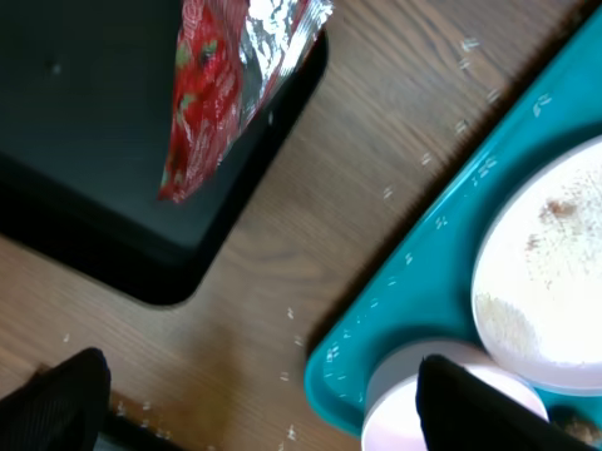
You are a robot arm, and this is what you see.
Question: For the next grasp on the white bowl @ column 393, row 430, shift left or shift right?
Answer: right

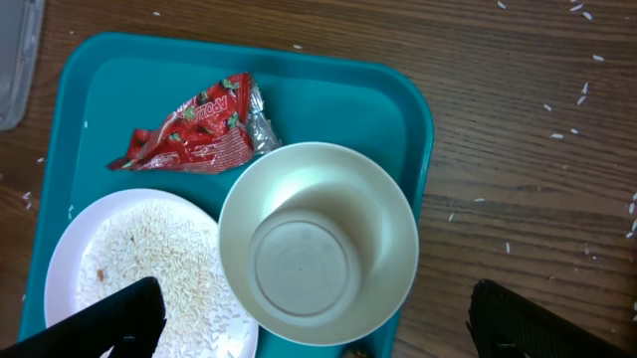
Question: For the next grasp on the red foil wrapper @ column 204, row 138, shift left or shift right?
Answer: left

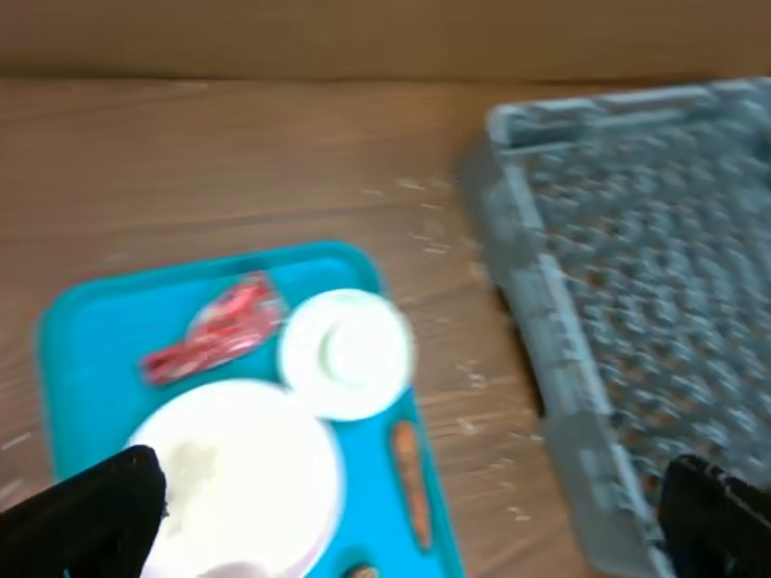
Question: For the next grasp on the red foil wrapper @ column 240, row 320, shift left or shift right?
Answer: left

